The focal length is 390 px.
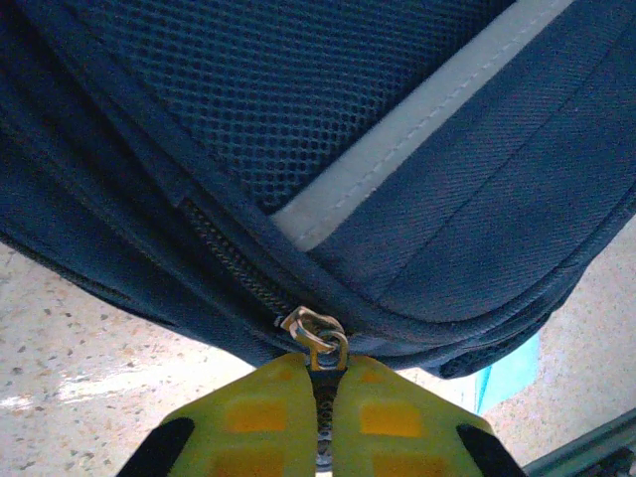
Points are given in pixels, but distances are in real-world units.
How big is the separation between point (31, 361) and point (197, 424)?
0.136 meters

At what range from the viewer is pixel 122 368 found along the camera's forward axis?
0.567ft

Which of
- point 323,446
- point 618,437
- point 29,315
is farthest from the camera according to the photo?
point 618,437

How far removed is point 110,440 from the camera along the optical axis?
17.7 cm

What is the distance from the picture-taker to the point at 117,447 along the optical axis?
0.588 feet

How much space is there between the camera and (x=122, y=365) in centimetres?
17.2

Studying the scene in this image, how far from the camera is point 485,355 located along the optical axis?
0.186 m

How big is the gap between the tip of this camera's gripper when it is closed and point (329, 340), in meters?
0.012

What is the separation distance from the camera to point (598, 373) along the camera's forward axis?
1.364 feet

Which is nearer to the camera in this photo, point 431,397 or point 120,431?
point 431,397

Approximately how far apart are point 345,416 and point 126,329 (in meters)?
0.138

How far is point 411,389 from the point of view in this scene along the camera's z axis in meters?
0.074

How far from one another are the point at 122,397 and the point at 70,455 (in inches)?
1.24

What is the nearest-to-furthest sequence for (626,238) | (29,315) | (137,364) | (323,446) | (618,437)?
(323,446)
(29,315)
(137,364)
(626,238)
(618,437)

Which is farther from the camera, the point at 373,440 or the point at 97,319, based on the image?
the point at 97,319

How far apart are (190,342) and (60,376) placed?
0.176ft

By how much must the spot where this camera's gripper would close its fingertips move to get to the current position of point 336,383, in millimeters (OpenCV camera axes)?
(2, -5, -16)

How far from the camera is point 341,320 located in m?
0.091

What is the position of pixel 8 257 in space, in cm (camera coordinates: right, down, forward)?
(-11.6, 0.7, 14.4)

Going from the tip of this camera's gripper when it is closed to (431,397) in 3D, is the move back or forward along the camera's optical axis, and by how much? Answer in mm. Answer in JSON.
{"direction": "back", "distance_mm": 23}

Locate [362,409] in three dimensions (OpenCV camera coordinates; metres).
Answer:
(0.008, 0.031, 0.069)

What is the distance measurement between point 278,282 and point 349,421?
0.110ft

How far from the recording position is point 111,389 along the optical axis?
0.565 feet

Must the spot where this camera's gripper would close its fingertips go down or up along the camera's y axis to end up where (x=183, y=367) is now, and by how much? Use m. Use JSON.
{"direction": "down", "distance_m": 0.028}

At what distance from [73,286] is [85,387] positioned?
0.046m

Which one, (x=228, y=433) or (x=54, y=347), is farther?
(x=54, y=347)

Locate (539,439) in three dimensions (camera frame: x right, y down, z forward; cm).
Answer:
(22.0, 20.1, 38.1)
